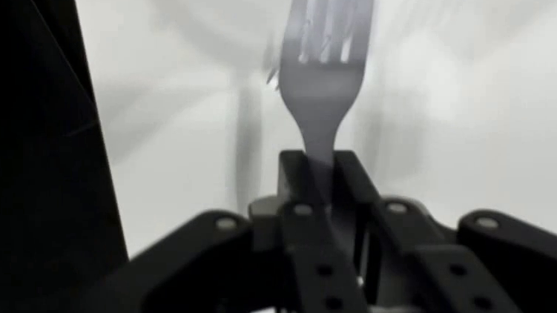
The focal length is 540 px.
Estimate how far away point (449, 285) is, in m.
0.093
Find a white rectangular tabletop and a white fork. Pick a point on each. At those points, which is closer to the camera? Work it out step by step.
White rectangular tabletop: pixel (517, 156), depth ~ 27.7 cm
White fork: pixel (322, 86), depth ~ 16.0 cm
Depths: 16.0 < 27.7
Answer: white fork
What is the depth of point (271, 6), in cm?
25.0
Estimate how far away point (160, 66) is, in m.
0.260
